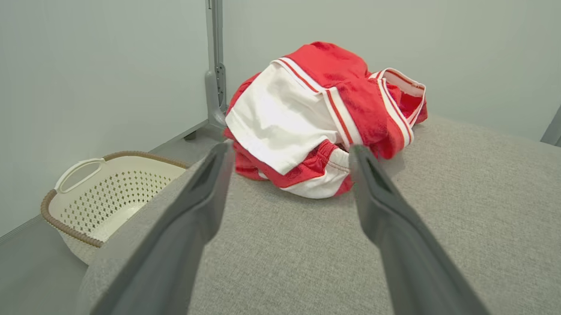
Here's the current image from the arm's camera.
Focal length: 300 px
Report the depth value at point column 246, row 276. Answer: About 9.1 inches
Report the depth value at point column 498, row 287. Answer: About 8.9 inches
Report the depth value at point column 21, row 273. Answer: About 21.2 inches
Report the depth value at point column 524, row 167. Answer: About 13.9 inches
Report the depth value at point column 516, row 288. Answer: About 8.8 inches
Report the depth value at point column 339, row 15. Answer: About 29.8 inches
